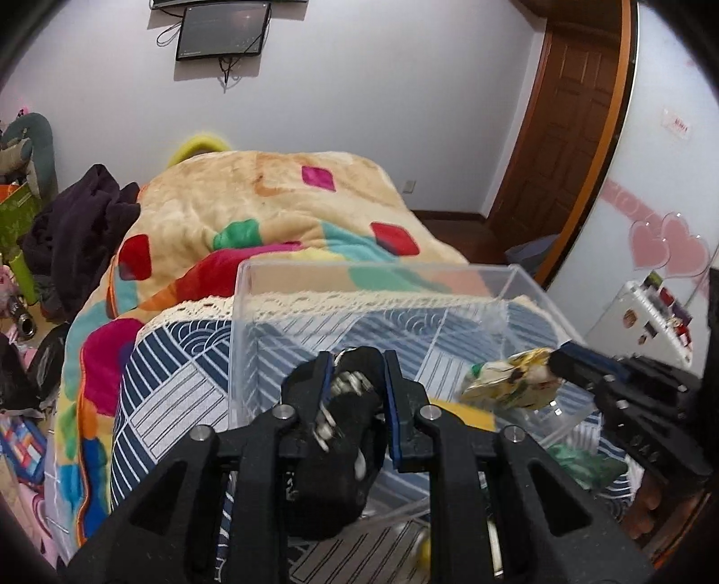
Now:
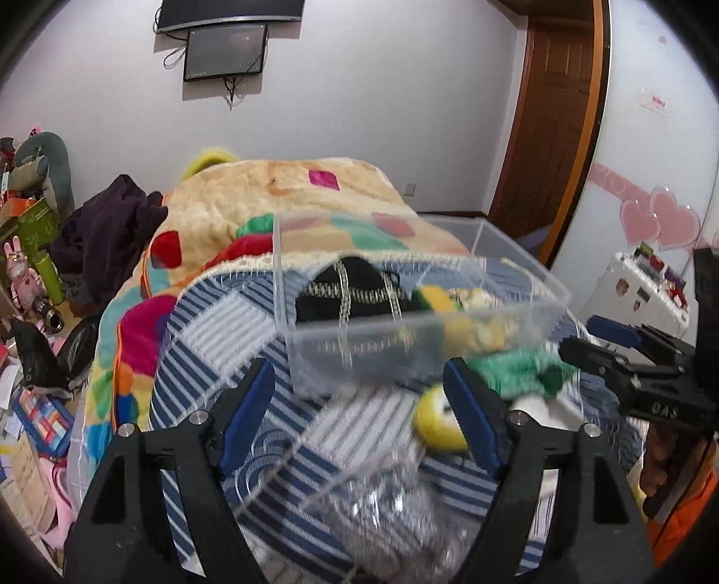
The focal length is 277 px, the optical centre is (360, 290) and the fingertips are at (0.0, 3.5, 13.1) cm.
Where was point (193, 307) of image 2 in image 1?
[143, 372]
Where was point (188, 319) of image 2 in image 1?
[139, 394]
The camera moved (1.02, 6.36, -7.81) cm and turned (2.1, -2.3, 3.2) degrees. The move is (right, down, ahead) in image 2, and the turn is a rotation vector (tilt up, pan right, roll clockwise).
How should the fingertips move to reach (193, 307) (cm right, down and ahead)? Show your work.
In image 1: (143, 372)
Lens distortion: too large to triangulate
Depth by eye ≈ 23.9 cm
Right of the camera ≈ -16.7 cm
Down from the camera ≈ 1.7 cm
From the fingertips = (right, down, depth) - fingertips = (-16.7, 1.7, 23.9) - (0.0, 3.5, 13.1) = (-16.7, -1.8, 10.8) cm
If I closed now, would that point be between the fingertips? no
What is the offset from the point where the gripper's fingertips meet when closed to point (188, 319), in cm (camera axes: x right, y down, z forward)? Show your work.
In image 1: (139, 394)
Lens distortion: too large to triangulate
Depth by eye ≈ 22.6 cm
Right of the camera ≈ -16.4 cm
Down from the camera ≈ 2.7 cm
From the fingertips = (right, down, depth) - fingertips = (-16.4, 2.7, 22.6) - (0.0, 3.5, 13.1) = (-16.4, -0.8, 9.5) cm
If I closed now, would that point be between the fingertips? no
